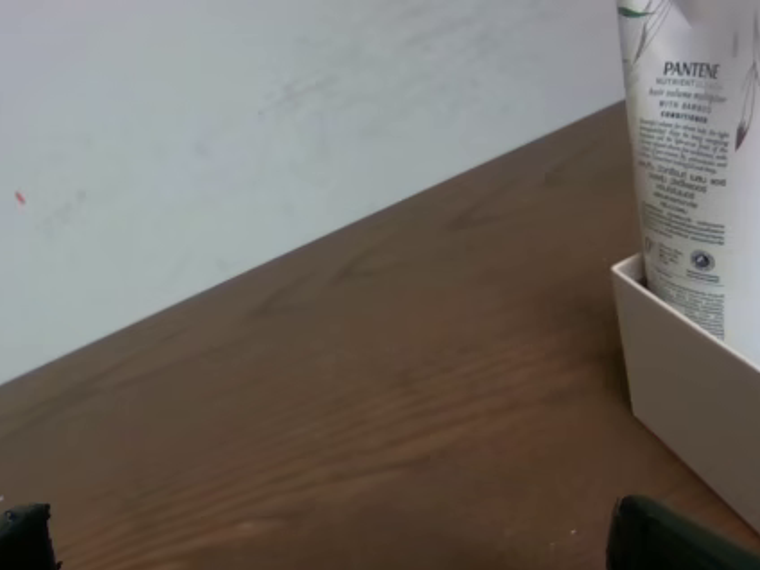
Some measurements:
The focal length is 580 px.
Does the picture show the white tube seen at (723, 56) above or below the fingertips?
Above.

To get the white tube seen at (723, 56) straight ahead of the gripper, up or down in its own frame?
Up.

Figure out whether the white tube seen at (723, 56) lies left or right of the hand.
Right.

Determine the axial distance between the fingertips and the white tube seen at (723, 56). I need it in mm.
111 mm.

